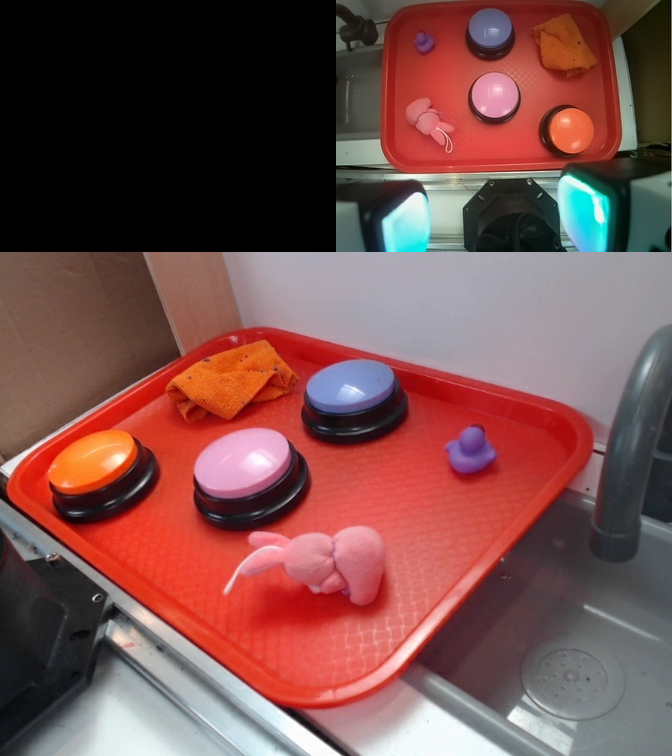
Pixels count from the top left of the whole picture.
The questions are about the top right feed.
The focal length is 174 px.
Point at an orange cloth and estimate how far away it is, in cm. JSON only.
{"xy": [564, 47], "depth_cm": 27.6}
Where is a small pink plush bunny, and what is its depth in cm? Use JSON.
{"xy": [427, 120], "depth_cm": 25.5}
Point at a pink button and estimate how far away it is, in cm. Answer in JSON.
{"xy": [494, 95], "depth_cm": 26.3}
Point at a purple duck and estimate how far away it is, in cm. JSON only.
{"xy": [424, 42], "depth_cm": 28.2}
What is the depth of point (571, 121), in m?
0.269
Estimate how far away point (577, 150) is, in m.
0.265
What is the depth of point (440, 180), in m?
0.281
